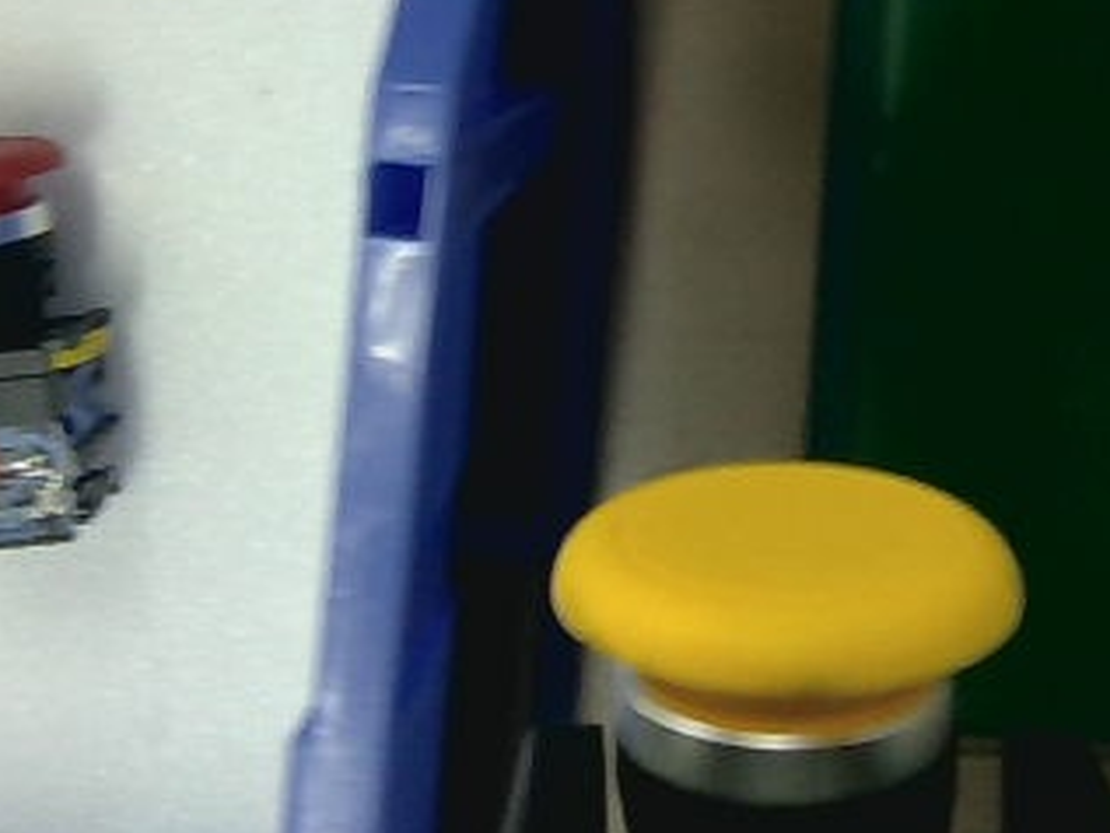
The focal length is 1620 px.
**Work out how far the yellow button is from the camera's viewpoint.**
Approximately 13.8 cm.

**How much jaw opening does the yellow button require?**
Around 4.2 cm, I'd say.

